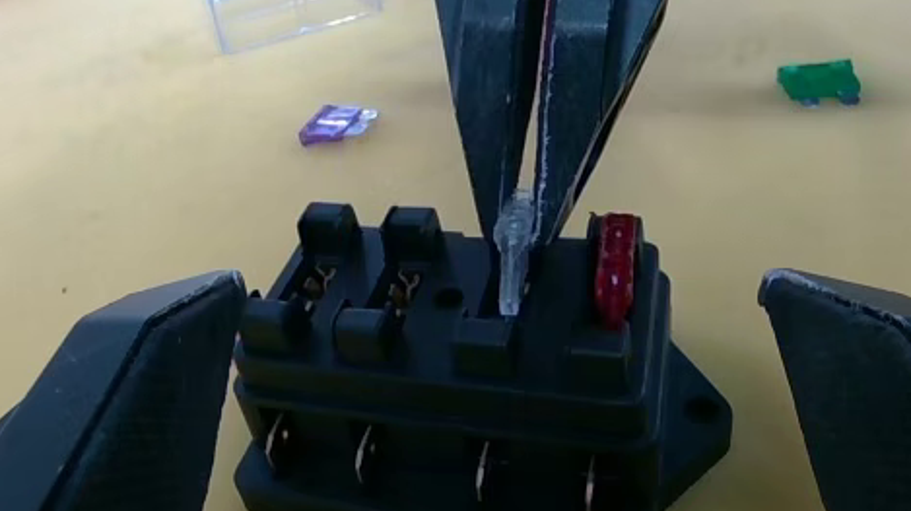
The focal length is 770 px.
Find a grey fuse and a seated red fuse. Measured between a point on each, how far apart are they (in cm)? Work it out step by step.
Grey fuse: at (513, 245), depth ≈ 11.5 cm
Seated red fuse: at (614, 269), depth ≈ 10.6 cm
Gap across the image ≈ 1.3 cm
Depth gap = 11.5 - 10.6 = 0.9 cm
Total distance = sqrt(gap across the image^2 + depth gap^2) = sqrt(1.3^2 + 0.9^2) = 1.6 cm
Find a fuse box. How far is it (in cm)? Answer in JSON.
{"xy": [461, 414], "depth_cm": 11.0}
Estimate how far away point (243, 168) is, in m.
0.22
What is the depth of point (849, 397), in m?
0.08
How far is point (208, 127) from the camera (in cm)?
24.5
